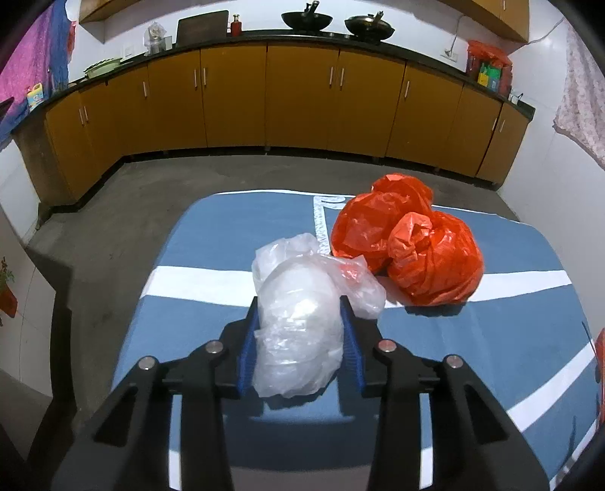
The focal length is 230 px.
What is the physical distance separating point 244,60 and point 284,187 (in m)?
0.751

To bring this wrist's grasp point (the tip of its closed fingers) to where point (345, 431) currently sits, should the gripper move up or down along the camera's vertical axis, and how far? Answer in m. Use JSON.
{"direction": "down", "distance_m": 0.066}

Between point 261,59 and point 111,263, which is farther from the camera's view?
point 261,59

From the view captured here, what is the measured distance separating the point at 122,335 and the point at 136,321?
27.72 inches

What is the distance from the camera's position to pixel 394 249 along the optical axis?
132 mm

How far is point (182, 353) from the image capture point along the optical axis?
120mm

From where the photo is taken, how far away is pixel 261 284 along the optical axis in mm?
128

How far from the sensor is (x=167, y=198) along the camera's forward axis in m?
1.058

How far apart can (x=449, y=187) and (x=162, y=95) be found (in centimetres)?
192.8

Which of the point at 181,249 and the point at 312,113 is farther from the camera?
the point at 312,113

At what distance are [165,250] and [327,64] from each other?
1.235 m

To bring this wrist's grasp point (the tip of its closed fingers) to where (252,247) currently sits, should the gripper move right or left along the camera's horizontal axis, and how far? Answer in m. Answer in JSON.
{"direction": "left", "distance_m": 0.039}

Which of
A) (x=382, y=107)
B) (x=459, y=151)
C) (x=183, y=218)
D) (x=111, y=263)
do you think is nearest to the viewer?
(x=183, y=218)

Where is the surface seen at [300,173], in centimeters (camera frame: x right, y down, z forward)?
(-0.9, -41.3, 125.0)

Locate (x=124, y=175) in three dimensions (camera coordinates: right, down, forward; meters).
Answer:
(-1.264, -0.513, 1.233)

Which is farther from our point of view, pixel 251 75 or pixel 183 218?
pixel 251 75

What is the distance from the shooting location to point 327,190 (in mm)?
1149

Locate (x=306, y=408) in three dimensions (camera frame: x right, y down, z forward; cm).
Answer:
(0.2, 8.8, 10.5)

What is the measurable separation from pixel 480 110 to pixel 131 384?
177.6 centimetres

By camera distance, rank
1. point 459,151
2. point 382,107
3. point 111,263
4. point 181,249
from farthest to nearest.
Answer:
point 459,151 → point 382,107 → point 111,263 → point 181,249

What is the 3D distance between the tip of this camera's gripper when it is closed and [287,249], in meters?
0.035

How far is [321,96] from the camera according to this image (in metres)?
1.065

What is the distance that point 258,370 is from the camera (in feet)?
0.296

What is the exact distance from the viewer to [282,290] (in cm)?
10.8

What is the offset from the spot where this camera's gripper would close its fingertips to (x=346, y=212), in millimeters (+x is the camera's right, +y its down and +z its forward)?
(30, -58, 23)

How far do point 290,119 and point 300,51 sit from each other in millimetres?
412

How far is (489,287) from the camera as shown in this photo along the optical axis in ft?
0.530
